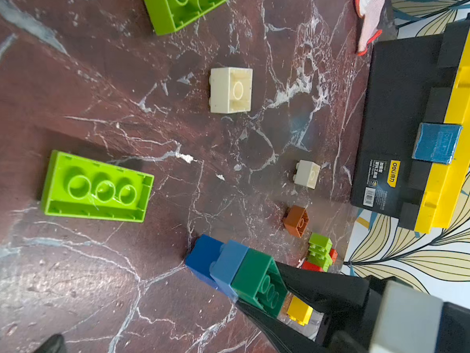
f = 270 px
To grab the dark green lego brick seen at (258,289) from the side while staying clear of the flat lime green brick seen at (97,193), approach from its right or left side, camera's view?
Right.

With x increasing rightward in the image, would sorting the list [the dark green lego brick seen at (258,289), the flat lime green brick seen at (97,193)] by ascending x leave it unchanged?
No.

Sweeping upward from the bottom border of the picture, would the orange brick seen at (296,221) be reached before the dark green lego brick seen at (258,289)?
No.

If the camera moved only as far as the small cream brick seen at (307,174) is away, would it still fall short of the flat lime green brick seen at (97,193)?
No.

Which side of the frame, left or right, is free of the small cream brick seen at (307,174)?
Left.

